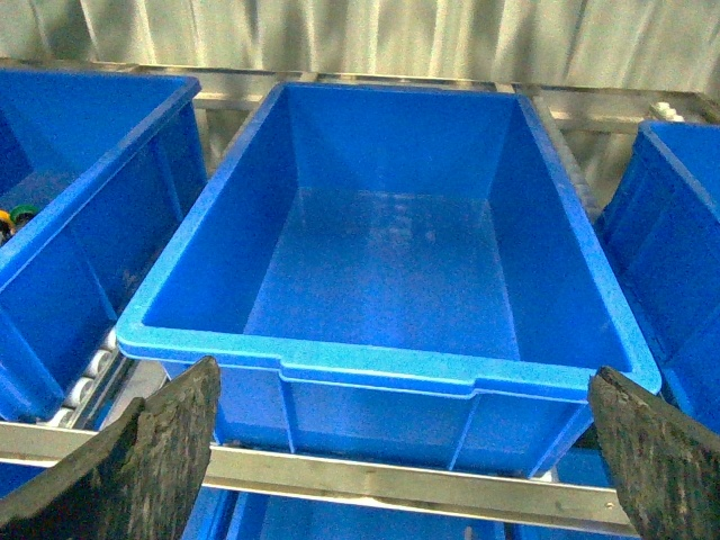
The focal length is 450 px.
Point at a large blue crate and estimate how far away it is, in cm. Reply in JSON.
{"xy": [388, 269], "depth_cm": 59.8}
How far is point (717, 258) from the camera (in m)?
0.41
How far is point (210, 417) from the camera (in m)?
0.10
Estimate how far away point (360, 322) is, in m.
0.52
